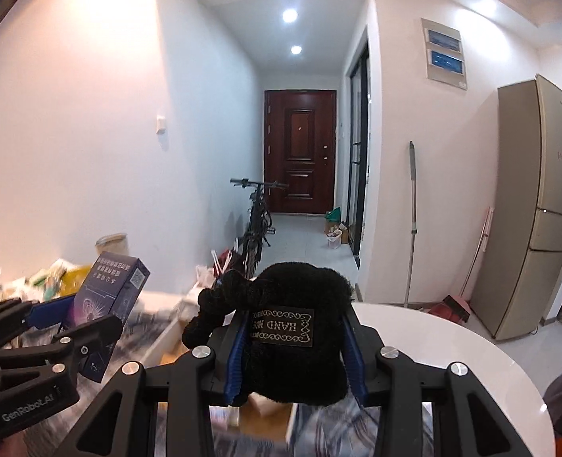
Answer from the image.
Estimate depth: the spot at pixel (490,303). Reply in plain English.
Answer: Its depth is about 1.20m.
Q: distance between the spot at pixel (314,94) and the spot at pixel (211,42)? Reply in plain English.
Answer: About 2.47m apart.
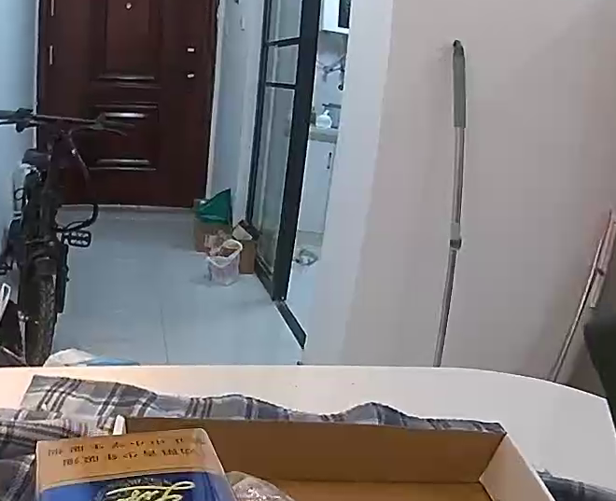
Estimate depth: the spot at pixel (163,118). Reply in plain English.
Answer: Its depth is about 3.95m.
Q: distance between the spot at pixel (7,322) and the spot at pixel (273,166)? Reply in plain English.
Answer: About 1.55m apart.
